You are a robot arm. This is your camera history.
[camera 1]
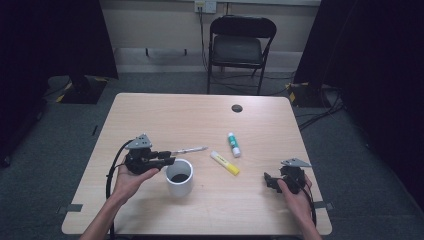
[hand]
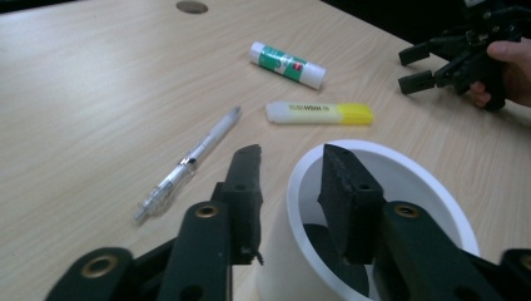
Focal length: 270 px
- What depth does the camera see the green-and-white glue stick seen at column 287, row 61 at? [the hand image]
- I'd say 32.3 cm.
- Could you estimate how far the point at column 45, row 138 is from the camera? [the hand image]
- The camera is 22.1 cm from the point at column 45, row 138.
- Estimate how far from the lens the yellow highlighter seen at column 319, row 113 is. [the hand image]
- It's about 28.8 cm away.
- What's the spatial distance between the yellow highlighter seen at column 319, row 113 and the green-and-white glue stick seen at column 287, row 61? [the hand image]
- Close to 8.2 cm.
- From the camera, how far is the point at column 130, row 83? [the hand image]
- It's 28.2 cm away.
